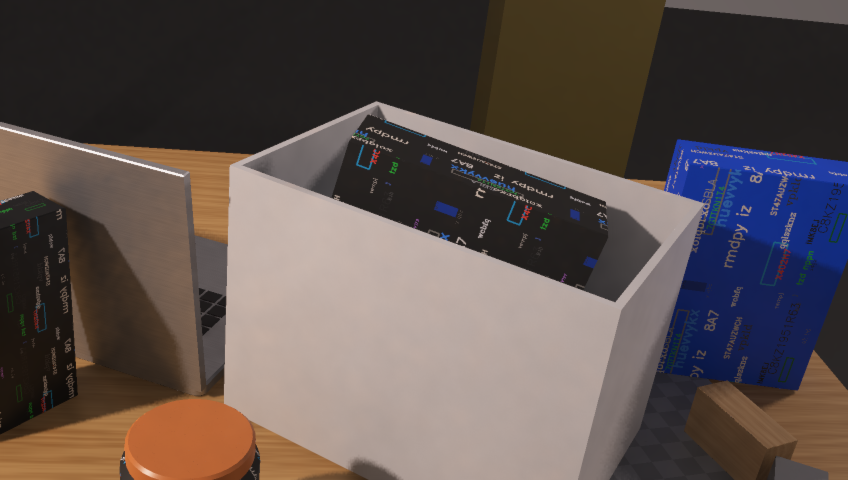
the laptop at (x=129, y=258) depth (from camera) (inches): 28
estimated depth of the block at (x=737, y=432) (inches): 30
d(the laptop at (x=129, y=258), the box at (x=756, y=262)) (inches): 21
distance the block at (x=737, y=432) to the surface at (x=385, y=137) (inches): 15
the box at (x=756, y=262) observed depth (inches): 33
